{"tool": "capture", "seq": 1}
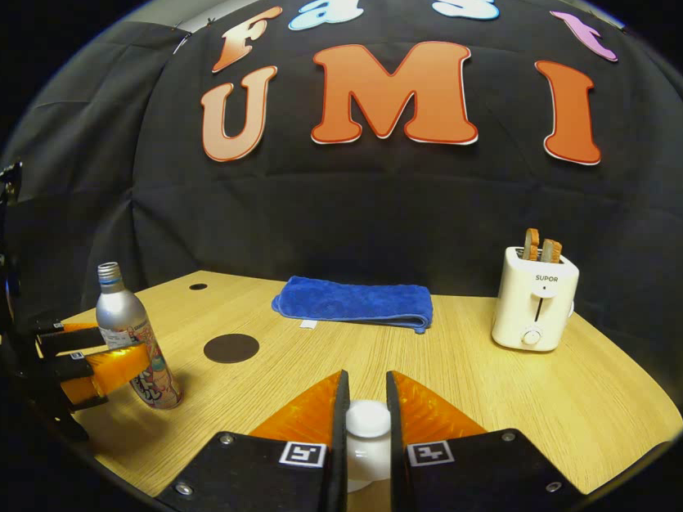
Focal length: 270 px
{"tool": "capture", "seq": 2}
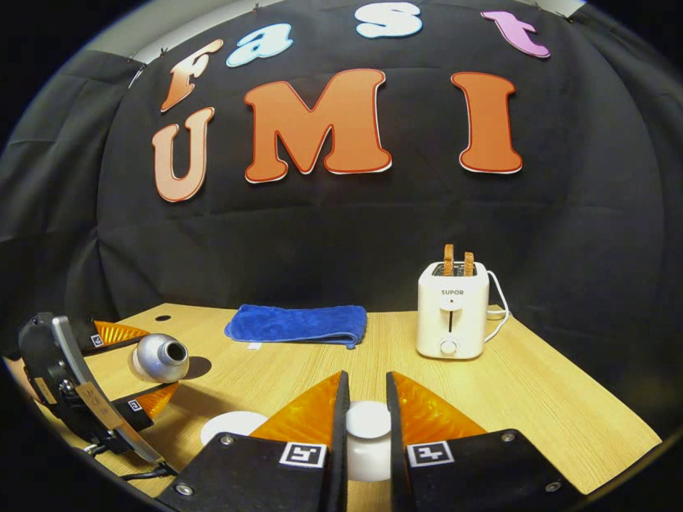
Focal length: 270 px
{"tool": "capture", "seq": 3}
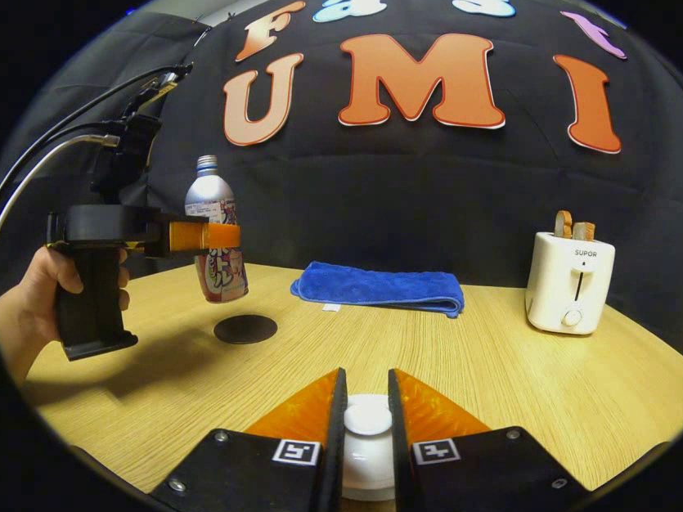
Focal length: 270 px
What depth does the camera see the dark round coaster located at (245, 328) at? 35.7 centimeters
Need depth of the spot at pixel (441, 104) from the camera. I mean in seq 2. 45.9 centimeters
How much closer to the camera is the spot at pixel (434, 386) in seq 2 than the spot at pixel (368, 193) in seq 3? 23.4 centimeters
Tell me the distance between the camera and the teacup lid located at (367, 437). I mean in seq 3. 8.8 centimeters
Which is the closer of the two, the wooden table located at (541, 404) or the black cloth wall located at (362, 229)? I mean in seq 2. the wooden table
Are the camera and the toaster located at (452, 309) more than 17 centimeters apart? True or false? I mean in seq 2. true
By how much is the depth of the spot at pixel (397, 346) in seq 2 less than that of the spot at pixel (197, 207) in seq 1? 24.2 centimeters
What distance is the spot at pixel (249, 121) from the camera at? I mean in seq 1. 56.2 centimeters
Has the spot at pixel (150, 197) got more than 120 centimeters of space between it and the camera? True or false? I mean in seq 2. false
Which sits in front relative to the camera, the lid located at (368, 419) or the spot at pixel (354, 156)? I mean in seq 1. the lid located at (368, 419)
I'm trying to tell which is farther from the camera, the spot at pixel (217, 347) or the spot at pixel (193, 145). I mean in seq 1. the spot at pixel (193, 145)
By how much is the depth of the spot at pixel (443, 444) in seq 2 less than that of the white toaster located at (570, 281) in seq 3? 19.3 centimeters
